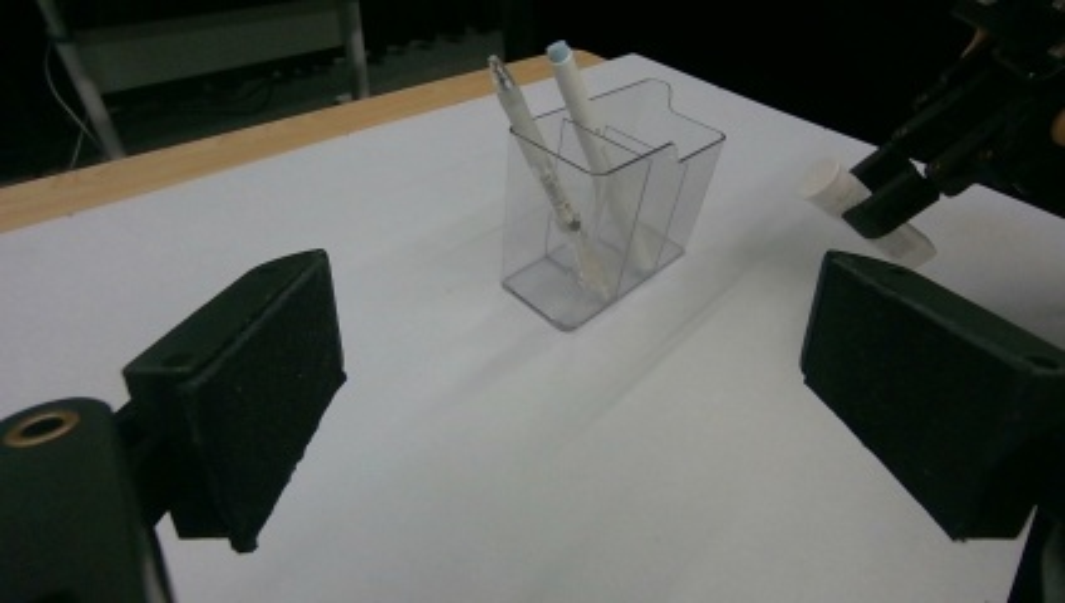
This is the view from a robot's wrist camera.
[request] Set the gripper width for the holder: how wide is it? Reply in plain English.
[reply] I'd put it at 14.8 cm.
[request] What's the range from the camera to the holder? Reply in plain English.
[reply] Estimated at 29.3 cm.
